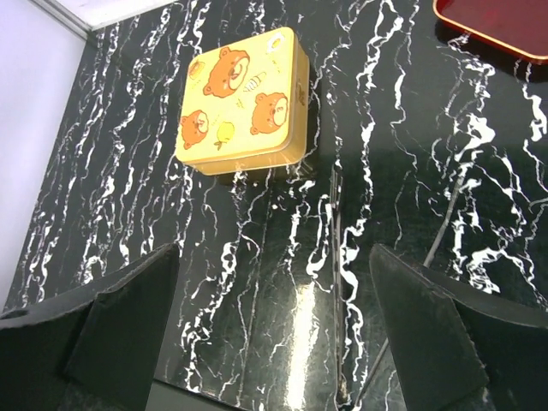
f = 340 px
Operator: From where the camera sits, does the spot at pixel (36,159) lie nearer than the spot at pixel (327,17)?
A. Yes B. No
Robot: B
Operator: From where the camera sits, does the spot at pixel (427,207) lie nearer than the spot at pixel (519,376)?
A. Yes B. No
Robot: B
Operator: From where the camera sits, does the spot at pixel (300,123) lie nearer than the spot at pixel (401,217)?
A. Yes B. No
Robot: B
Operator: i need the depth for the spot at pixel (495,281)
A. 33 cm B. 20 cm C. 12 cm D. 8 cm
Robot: A
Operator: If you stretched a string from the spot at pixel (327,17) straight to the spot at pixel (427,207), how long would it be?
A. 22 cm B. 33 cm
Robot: B
